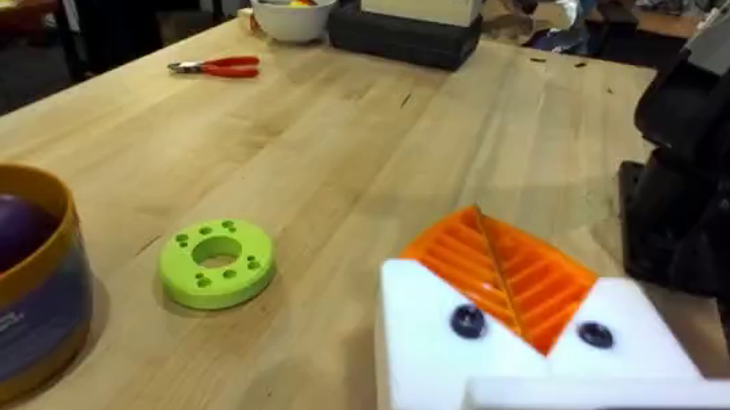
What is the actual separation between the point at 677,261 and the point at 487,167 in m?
0.205

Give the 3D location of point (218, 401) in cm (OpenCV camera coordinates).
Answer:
(-9.1, 12.1, 30.6)

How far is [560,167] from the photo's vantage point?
0.562m

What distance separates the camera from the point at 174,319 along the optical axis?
0.355 m

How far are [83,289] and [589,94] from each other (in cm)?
70.2

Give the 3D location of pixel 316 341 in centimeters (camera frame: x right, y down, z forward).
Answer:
(-3.4, 9.5, 34.6)

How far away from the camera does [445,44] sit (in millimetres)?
769

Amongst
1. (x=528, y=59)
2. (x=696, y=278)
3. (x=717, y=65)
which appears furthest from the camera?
(x=528, y=59)

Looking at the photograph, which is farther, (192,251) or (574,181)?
(574,181)

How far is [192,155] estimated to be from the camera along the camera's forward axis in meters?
0.539

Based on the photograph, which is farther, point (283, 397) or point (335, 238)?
point (335, 238)

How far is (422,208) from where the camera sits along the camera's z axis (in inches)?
19.03

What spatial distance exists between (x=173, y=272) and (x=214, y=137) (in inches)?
9.79

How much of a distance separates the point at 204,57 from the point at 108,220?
1.399ft

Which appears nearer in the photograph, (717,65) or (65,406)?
(65,406)

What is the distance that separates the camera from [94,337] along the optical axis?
13.34 inches

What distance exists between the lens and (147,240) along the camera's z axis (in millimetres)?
423

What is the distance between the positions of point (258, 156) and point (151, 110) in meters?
0.184

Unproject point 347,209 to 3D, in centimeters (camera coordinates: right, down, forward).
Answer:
(-1.7, 0.4, 47.5)

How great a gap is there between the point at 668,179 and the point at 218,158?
435 millimetres

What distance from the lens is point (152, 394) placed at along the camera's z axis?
1.009 ft

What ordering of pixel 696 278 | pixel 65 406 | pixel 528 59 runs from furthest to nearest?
pixel 528 59, pixel 696 278, pixel 65 406

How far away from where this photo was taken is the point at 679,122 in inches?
15.02
